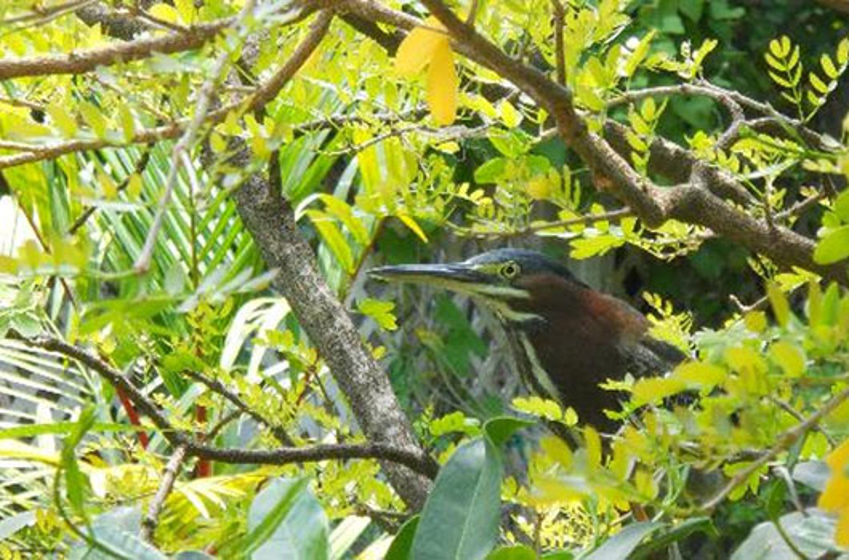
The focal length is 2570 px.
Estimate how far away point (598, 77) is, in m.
1.043
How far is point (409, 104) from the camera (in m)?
1.163
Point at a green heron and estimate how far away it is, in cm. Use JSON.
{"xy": [555, 325], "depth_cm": 157.9}
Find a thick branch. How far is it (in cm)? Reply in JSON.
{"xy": [325, 311], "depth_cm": 123.4}
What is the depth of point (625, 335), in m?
1.605
